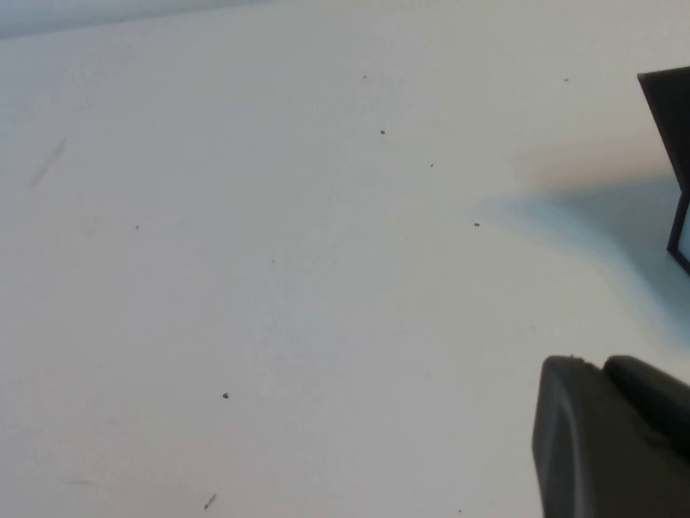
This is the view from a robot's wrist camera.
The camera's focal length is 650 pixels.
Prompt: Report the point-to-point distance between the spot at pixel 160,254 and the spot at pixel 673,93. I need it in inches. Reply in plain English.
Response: Approximately 11.9 in.

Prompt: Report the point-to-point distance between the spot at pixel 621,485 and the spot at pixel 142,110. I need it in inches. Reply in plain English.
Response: Approximately 21.8 in.

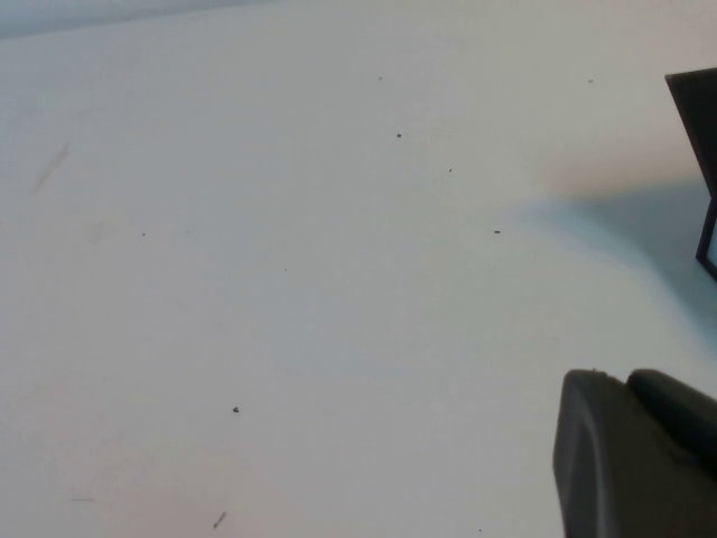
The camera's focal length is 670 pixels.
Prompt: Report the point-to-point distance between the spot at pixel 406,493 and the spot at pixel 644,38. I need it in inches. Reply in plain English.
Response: Approximately 16.7 in.

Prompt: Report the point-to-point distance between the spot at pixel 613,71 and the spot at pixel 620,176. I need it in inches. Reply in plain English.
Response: Approximately 5.3 in.

